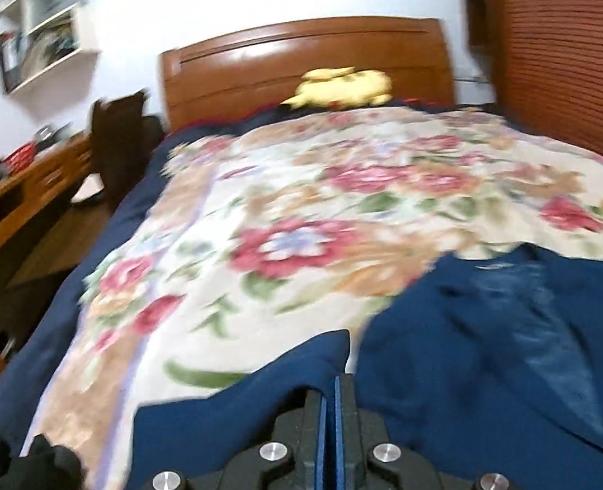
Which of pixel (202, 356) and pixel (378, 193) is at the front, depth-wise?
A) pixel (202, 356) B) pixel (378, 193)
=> A)
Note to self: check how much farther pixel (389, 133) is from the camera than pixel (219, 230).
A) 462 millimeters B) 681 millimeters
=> A)
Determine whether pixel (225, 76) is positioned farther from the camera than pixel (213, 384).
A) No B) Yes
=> B)
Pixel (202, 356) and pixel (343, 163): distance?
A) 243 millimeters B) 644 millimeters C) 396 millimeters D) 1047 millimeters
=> B)
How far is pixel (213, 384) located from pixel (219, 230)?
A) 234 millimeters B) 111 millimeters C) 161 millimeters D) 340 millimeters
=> D)
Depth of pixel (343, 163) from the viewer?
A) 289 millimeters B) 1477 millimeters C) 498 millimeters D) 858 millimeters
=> D)
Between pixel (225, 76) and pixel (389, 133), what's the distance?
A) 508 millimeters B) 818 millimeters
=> B)
